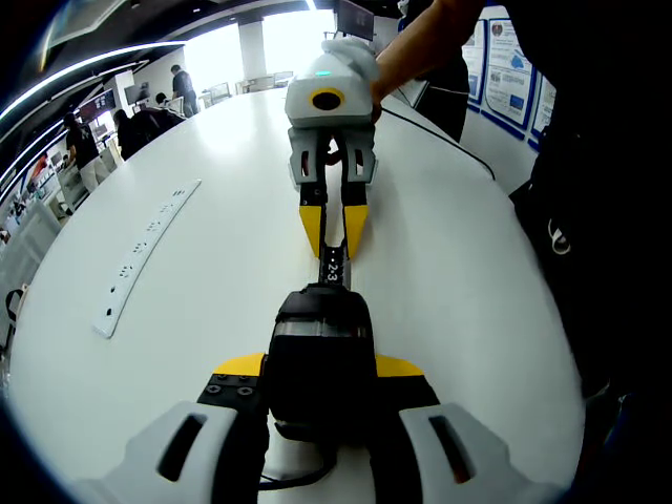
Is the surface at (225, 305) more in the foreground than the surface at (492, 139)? yes
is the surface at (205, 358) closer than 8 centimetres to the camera no
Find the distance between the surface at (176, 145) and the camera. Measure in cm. ~53.5 centimetres
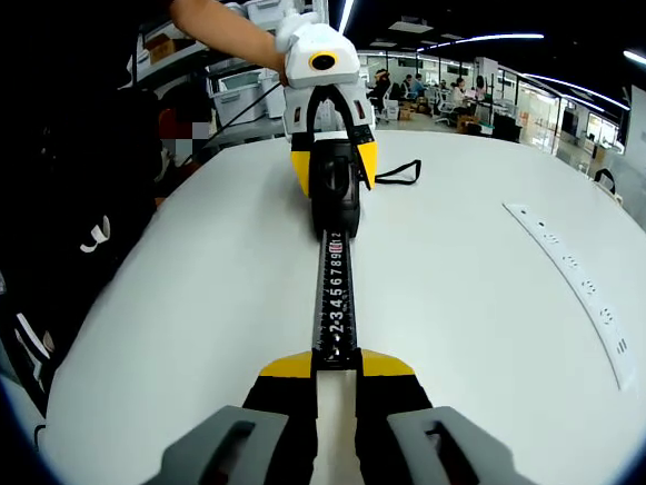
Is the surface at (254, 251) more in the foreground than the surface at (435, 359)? no
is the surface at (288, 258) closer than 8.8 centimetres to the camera no
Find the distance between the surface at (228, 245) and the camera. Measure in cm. ~23.8 centimetres
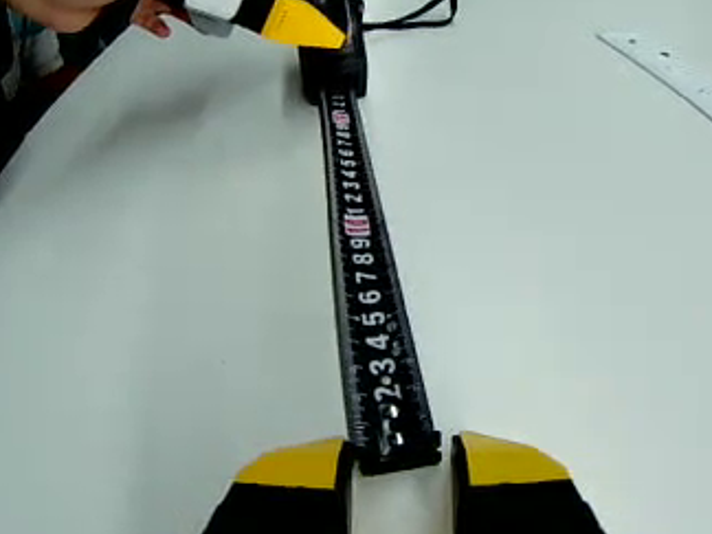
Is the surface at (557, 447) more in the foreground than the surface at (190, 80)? yes
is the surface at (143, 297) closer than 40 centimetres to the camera yes
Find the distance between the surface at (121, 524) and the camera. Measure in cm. ~12.6 centimetres
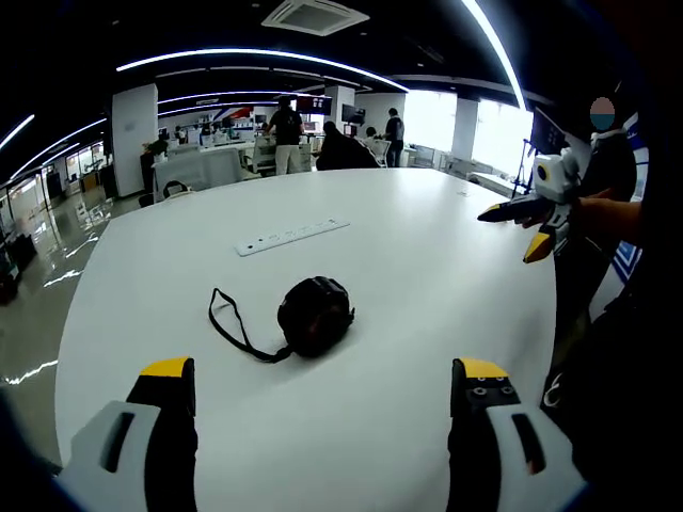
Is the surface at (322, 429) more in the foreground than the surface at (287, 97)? yes
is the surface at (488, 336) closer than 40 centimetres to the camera yes
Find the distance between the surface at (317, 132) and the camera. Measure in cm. ~355.4 centimetres
